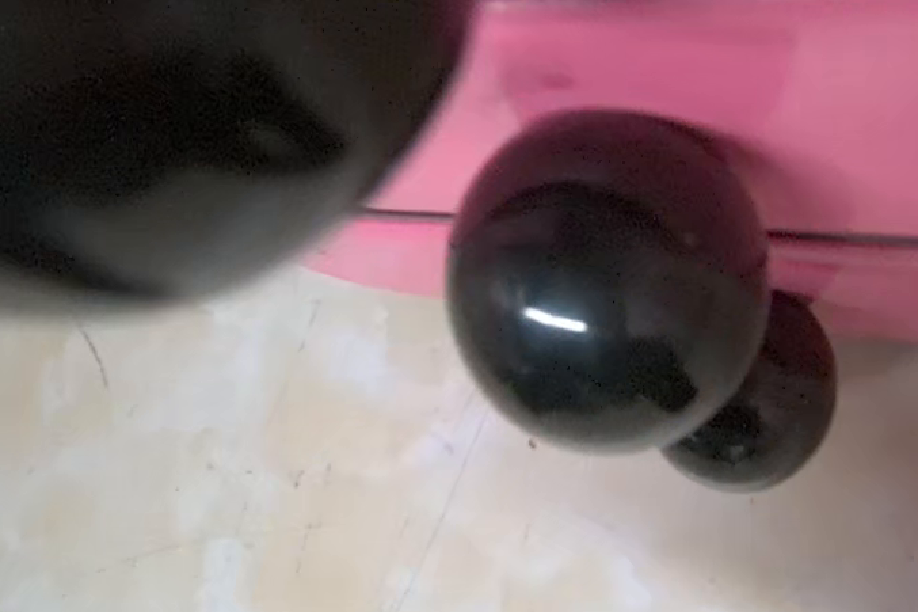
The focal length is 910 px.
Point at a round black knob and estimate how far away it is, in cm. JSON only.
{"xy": [605, 242], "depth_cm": 8.4}
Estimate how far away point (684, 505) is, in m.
0.178
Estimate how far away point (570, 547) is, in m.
0.185
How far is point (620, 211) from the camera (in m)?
0.084
